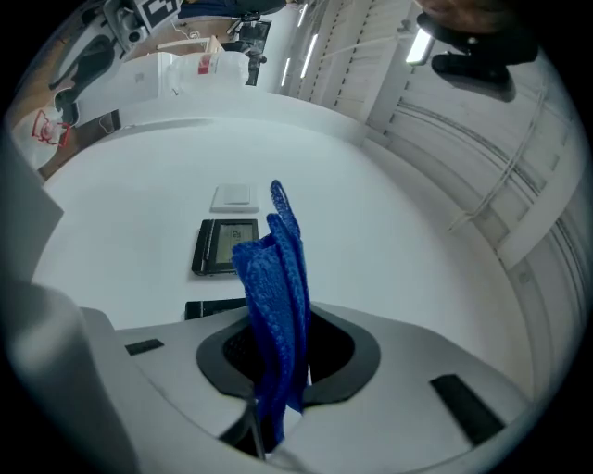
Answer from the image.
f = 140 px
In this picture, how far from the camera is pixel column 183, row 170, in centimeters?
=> 28.6 centimeters
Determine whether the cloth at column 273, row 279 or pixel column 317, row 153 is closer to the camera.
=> the cloth at column 273, row 279
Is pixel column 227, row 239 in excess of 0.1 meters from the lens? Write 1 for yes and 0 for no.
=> 1
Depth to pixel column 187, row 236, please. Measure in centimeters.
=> 17.9 centimeters
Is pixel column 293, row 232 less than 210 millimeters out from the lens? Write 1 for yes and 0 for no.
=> 1
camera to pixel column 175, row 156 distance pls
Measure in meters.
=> 0.325 meters
